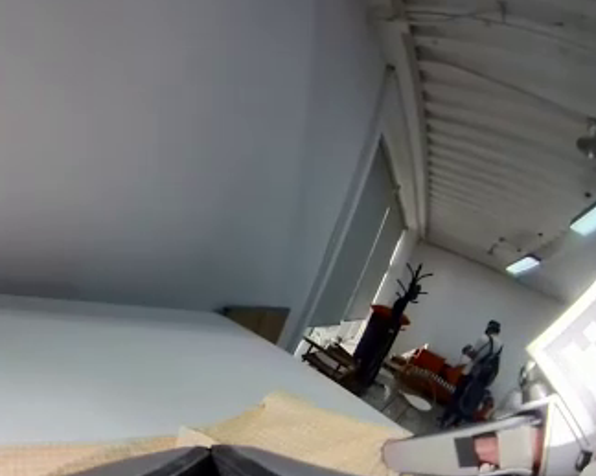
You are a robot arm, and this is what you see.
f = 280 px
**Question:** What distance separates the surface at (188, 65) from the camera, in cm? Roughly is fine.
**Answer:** 64 centimeters

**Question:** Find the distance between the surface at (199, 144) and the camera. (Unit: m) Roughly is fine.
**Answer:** 0.73 meters

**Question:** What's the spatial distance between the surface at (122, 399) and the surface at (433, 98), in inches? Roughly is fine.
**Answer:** 110 inches

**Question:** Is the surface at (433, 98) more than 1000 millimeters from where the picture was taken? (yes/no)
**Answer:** Yes

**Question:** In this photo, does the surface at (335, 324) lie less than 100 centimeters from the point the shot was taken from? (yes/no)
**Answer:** No

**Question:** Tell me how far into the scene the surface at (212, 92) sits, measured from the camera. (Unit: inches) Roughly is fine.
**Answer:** 28 inches

